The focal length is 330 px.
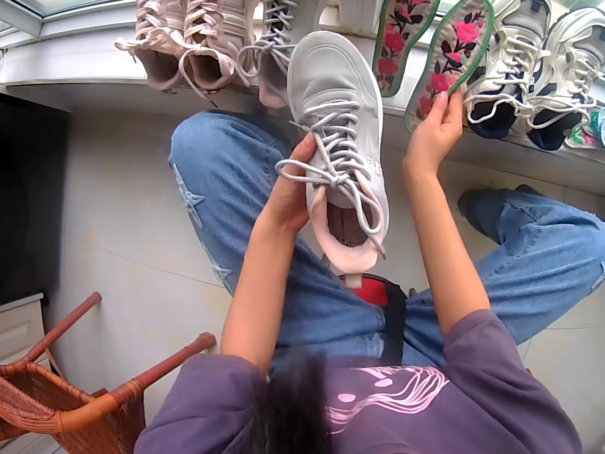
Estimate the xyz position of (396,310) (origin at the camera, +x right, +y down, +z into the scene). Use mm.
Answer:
(137, 126, 462)

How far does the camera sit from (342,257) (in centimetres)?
30.0

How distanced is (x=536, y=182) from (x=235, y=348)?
833 mm

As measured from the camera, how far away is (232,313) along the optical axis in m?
0.373

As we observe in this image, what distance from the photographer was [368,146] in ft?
0.979

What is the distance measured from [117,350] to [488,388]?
3.660 feet

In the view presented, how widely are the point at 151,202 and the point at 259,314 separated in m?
0.726

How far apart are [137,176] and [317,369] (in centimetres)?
87.6

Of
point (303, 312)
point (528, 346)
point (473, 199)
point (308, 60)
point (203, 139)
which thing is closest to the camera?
point (308, 60)

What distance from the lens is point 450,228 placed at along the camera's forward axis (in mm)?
354

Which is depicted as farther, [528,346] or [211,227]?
[528,346]

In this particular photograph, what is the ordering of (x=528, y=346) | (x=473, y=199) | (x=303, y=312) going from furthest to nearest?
(x=528, y=346), (x=473, y=199), (x=303, y=312)

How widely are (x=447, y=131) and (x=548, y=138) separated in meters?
0.165

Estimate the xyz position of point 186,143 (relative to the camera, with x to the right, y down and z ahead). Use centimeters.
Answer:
(-14.1, -9.7, 36.7)

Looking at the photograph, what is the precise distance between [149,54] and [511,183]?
824 mm

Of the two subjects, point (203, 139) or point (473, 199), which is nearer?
point (203, 139)

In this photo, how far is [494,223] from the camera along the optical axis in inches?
20.68

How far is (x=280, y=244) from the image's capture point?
0.366m

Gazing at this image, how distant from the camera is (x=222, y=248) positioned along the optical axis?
410 millimetres

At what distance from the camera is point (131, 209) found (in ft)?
3.084

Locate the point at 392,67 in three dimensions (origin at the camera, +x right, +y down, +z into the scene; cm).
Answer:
(12.6, -22.5, 41.1)

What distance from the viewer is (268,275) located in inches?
14.50

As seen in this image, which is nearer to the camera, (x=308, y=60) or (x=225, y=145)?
(x=308, y=60)
